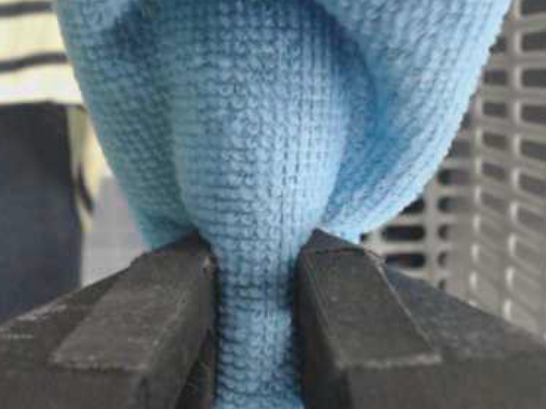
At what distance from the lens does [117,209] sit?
1.252 feet

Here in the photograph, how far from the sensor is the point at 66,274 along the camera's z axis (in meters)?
0.365

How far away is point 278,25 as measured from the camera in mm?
128

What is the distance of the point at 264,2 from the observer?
5.00 inches

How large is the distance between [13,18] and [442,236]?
27.7cm

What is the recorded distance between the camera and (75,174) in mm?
370

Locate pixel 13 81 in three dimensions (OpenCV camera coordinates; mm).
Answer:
(-86, -41, 310)

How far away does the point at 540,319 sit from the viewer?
1.304ft

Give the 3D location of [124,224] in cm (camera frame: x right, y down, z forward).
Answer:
(-6.0, 0.8, 38.1)

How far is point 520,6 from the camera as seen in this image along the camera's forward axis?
1.375 feet

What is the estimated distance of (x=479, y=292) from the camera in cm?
47.5

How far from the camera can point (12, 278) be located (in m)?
0.355

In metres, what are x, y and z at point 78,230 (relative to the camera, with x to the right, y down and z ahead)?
(-0.077, 0.010, 0.370)
